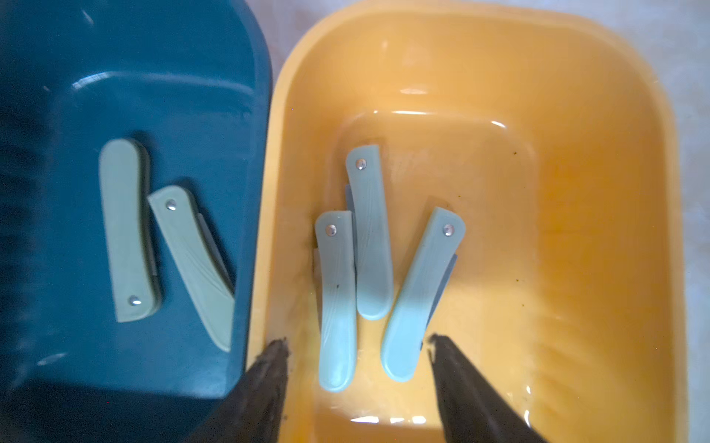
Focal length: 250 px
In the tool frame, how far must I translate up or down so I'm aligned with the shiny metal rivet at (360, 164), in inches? Up: 1.9 inches.
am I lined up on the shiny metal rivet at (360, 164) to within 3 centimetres No.
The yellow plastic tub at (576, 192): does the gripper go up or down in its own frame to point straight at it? Up.
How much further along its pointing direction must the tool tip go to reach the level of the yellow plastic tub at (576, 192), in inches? 2.6 inches.
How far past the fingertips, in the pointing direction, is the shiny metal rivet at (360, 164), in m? 0.087 metres.
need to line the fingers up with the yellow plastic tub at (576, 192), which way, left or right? Right.
